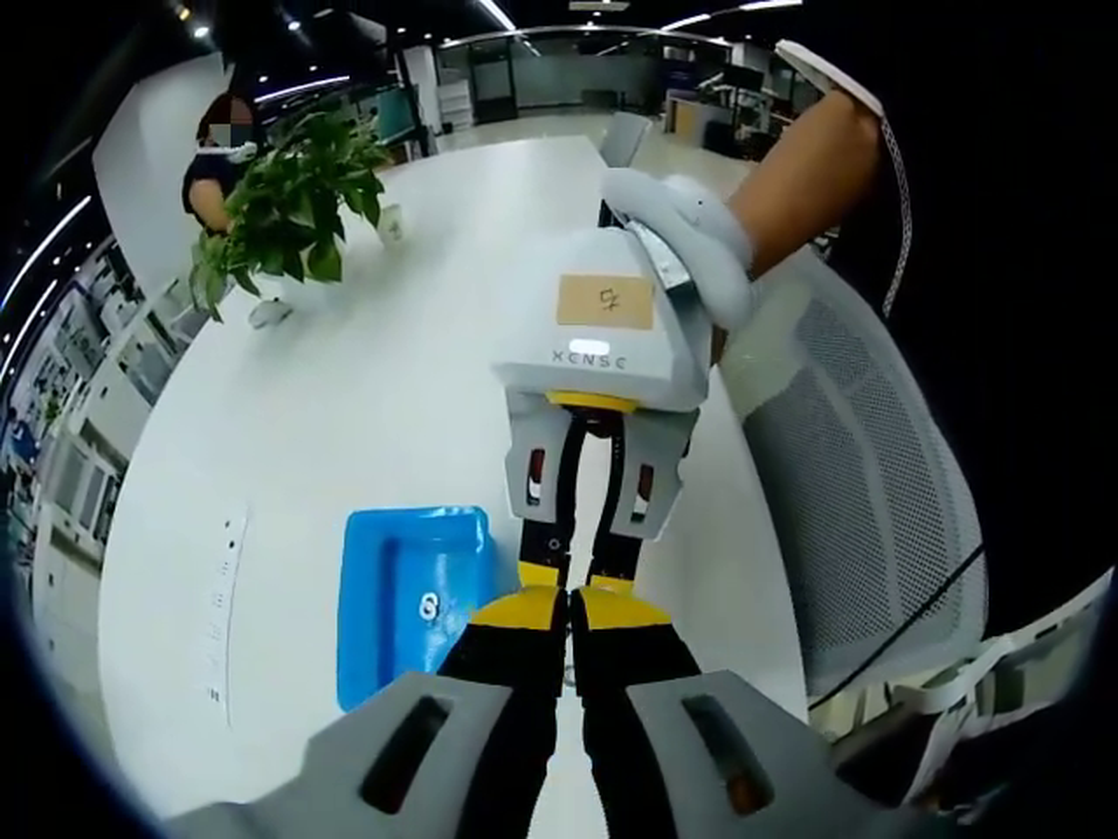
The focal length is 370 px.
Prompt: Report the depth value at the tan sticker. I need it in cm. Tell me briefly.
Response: Roughly 9.5 cm.

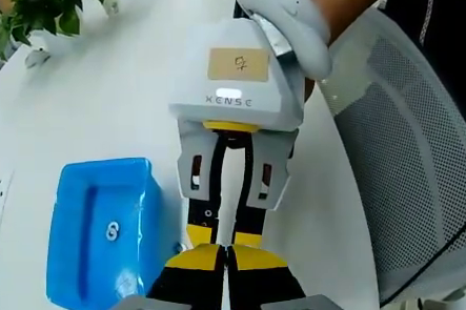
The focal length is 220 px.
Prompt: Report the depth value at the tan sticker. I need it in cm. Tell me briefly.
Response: Roughly 9.0 cm.

